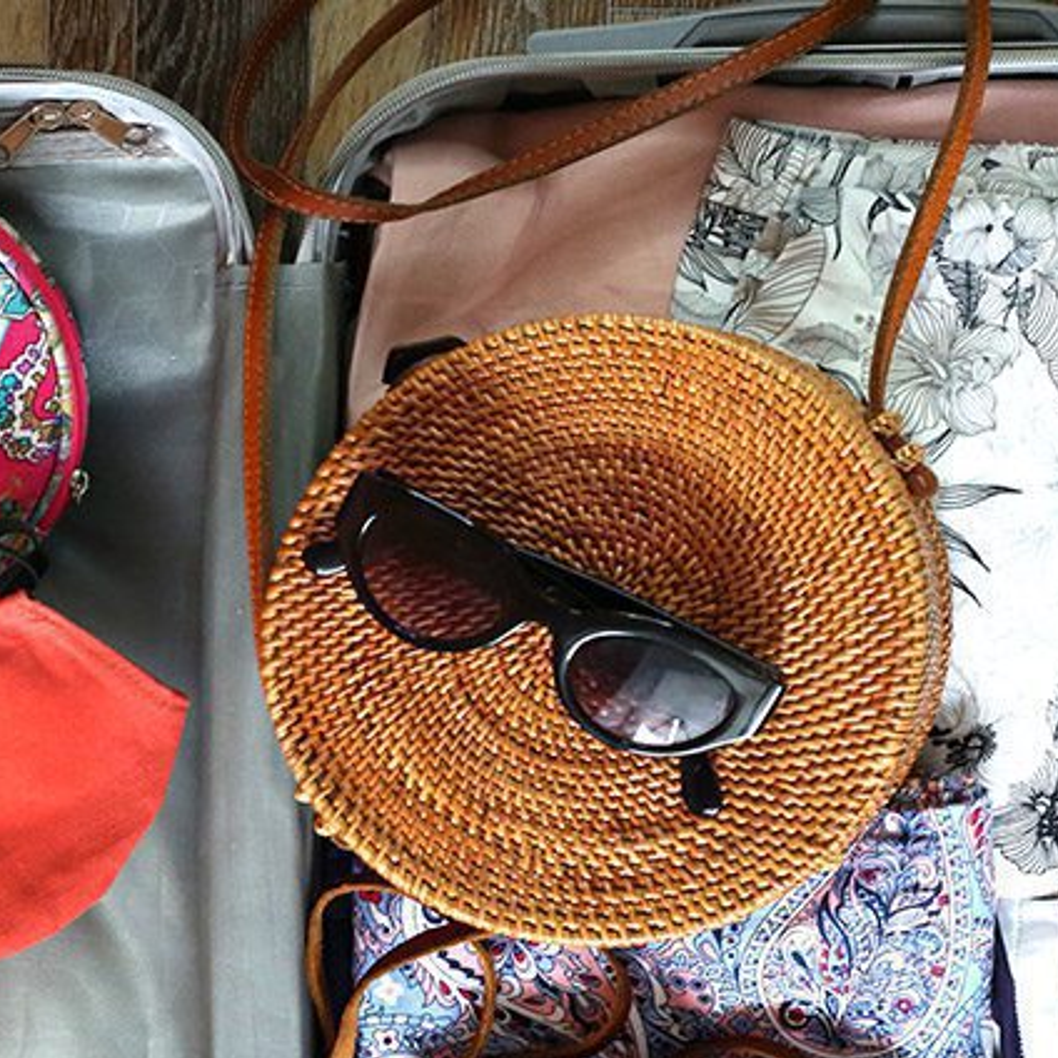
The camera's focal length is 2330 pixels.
Input: For my lab report, what is the width of the round rattan bag seen at (660, 532) in mm?
Output: ~193 mm.
